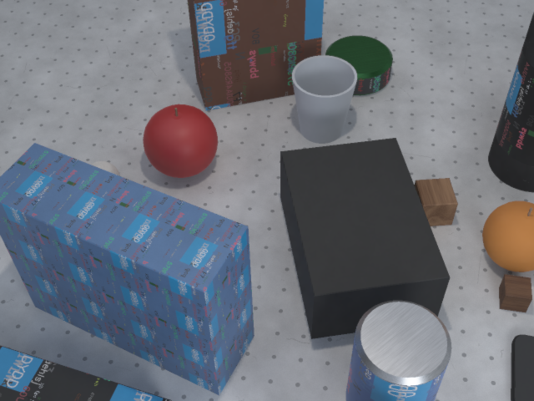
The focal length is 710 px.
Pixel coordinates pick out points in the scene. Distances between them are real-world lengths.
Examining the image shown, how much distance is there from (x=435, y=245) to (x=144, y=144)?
0.331 metres

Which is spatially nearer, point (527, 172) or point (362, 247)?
point (362, 247)

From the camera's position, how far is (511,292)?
0.671 m

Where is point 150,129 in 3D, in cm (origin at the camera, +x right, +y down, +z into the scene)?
(-12.6, -7.7, 76.5)

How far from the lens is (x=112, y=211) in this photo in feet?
1.827

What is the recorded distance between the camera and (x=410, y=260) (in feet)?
2.087

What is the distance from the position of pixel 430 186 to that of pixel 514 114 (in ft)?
0.370

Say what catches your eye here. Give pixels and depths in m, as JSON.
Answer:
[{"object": "cube", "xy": [437, 200], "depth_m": 0.731}]

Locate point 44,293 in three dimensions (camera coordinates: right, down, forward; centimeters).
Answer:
(-20.6, 8.6, 65.9)

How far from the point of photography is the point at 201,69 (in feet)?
2.723

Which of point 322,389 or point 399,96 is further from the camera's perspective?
point 399,96

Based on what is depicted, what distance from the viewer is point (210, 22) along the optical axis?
0.785 m

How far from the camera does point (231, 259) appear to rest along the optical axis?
537mm

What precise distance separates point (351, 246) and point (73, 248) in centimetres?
24.6

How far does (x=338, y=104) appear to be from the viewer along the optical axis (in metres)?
0.786

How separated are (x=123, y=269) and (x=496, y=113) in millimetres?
534

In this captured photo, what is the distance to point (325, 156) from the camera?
2.367ft

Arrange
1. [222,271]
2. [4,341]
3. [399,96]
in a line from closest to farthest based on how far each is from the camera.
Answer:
[222,271], [4,341], [399,96]
